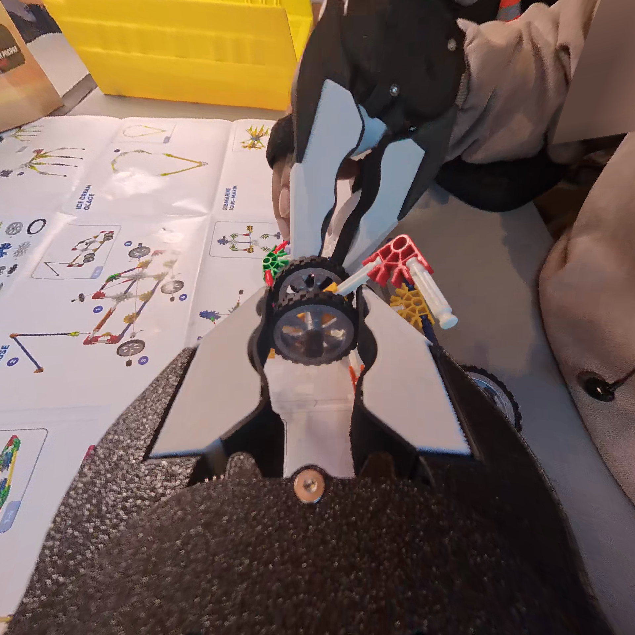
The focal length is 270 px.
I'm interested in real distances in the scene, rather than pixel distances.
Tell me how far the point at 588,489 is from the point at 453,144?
29.7 cm

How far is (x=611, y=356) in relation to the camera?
0.176 metres

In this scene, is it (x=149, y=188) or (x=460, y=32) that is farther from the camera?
(x=149, y=188)

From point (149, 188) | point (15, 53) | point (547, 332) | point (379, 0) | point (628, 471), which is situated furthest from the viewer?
point (15, 53)

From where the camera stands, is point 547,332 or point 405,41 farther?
point 547,332

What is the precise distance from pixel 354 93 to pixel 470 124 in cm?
17.5

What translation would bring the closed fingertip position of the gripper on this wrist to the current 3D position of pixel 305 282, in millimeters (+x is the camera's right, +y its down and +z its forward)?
(-6, -4, -12)

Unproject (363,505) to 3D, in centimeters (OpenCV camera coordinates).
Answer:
(0.9, 3.5, 4.9)

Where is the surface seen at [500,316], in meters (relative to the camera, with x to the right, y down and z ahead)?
(0.154, -0.001, 0.224)

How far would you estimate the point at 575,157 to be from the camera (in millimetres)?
278

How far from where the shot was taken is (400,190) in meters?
0.151

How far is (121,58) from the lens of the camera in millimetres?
338

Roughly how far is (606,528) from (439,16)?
0.294 metres

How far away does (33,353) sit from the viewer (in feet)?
0.621

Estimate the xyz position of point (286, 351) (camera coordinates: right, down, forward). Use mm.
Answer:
(-15, 16, 131)

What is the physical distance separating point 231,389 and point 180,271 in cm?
19.1

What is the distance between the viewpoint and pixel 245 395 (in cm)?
7.5

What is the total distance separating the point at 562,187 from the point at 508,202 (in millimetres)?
91

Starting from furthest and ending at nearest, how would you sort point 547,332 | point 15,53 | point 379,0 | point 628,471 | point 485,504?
point 15,53 > point 547,332 > point 628,471 > point 379,0 > point 485,504

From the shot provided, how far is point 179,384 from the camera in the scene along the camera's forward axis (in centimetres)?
7.8

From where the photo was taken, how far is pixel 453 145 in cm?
26.4

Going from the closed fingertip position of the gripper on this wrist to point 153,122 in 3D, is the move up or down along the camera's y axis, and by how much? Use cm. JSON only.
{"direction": "up", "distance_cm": 23.8}

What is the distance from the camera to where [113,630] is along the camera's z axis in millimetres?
37

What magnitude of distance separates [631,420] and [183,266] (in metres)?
0.337

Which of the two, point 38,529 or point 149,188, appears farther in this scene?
point 149,188

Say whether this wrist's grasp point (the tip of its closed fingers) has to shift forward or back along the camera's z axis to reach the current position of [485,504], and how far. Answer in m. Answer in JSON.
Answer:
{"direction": "back", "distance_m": 0.099}

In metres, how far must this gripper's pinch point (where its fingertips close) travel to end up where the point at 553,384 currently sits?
0.190
